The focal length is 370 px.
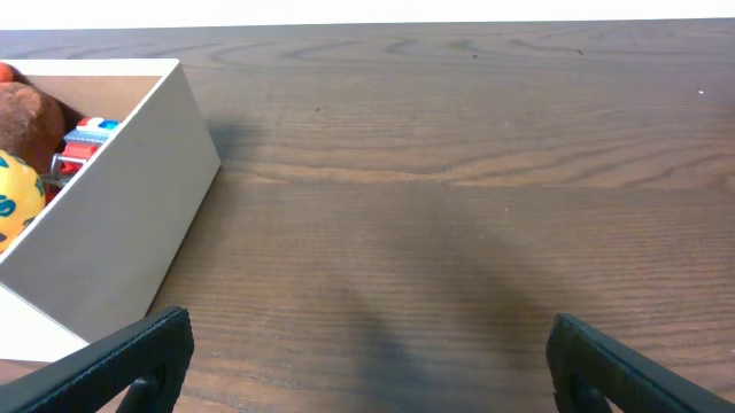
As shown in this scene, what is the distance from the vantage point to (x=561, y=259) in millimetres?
262

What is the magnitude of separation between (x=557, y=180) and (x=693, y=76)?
0.268 meters

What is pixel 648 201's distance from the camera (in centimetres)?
29.6

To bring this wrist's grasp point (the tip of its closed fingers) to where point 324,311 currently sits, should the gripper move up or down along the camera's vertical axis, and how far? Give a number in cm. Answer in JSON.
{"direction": "down", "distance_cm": 3.4}

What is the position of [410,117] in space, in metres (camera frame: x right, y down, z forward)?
(0.048, -0.091, 0.387)

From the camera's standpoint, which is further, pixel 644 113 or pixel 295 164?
pixel 644 113

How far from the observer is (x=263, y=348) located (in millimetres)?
227

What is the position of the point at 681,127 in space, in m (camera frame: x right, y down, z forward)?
(0.309, -0.075, 0.359)

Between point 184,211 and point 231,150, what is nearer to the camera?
point 184,211

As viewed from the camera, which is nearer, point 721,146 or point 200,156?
point 200,156

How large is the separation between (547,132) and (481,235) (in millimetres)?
154

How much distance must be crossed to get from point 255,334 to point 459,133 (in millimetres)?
258

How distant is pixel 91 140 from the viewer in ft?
0.865

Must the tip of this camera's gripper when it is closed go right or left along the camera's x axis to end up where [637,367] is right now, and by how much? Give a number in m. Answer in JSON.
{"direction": "right", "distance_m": 0.049}

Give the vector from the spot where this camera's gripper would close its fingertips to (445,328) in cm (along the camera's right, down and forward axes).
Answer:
(5.0, 4.2, 13.6)

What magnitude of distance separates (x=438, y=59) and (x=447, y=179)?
222mm

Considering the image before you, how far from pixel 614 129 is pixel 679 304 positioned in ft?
0.630

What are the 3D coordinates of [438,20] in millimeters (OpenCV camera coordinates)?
(110, -275, 551)

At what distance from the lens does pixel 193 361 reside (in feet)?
0.731

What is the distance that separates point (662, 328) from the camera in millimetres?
225

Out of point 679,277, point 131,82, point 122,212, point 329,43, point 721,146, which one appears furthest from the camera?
point 329,43

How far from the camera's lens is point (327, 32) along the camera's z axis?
1.766 feet

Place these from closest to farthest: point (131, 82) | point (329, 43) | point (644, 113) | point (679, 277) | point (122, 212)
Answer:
point (122, 212) → point (679, 277) → point (131, 82) → point (644, 113) → point (329, 43)

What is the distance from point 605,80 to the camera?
1.389 feet

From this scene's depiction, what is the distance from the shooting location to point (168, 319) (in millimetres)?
90

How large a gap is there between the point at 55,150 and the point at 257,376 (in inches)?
9.33

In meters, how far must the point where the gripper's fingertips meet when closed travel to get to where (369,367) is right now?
0.136
